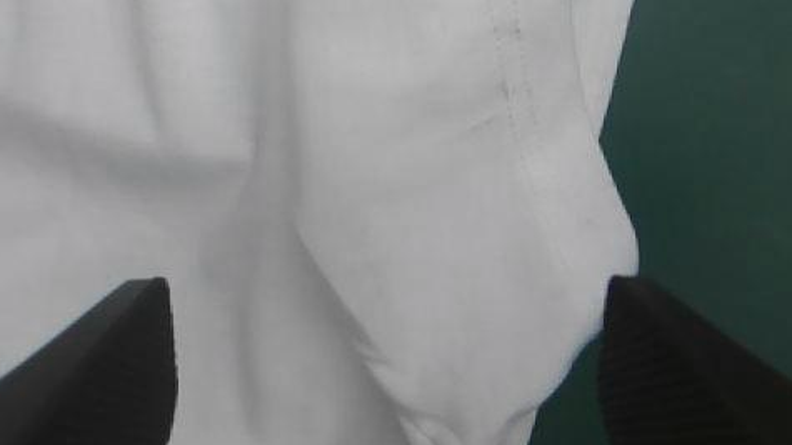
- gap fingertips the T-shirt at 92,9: 6 inches
